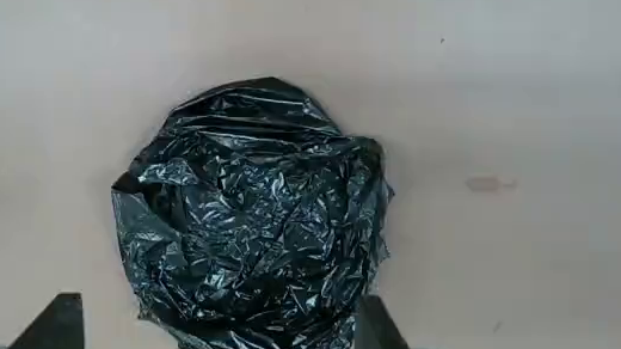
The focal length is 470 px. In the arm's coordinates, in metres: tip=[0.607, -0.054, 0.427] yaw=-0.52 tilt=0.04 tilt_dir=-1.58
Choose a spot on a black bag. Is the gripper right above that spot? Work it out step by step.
Black bag: at (251, 206)
Going straight down, the gripper lands at: (238, 142)
Gap right in the image ≈ 0.014 m
Gap up in the image ≈ -0.083 m
Image right, in the arm's axes = (cos(yaw), sin(yaw)) = (cos(-0.52), sin(-0.52)) = (0.868, -0.497)
Image up, in the arm's axes = (-sin(yaw), cos(yaw)) = (0.497, 0.868)
Move = gap right · image right + gap up · image up = 0.014 · (0.868, -0.497) + (-0.083) · (0.497, 0.868) = (-0.029, -0.079) m
New position = tip + move = (0.607, -0.054) + (-0.029, -0.079) = (0.578, -0.133) m
Distance to move = √((-0.029)² + (-0.079)²) = 0.084 m
Lined up (within 0.02 m)? 0.084 ≥ 0.02, so no
